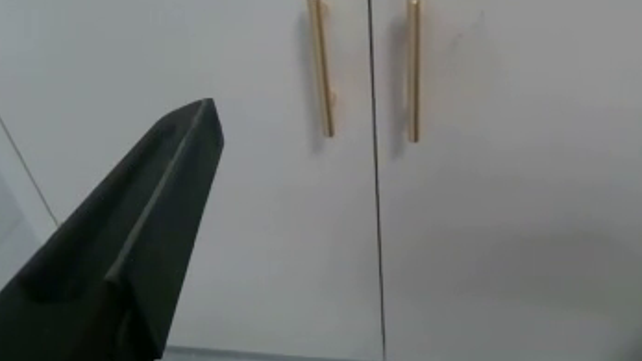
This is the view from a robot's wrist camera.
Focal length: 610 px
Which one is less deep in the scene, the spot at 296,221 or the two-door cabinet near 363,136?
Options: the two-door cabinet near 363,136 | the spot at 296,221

the two-door cabinet near 363,136

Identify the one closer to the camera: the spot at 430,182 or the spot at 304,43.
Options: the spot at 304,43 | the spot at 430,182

the spot at 304,43

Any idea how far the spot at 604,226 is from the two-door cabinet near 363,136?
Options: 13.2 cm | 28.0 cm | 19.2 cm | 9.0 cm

28.0 cm

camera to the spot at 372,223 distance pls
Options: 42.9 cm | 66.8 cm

66.8 cm

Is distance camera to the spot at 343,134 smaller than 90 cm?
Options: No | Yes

Yes

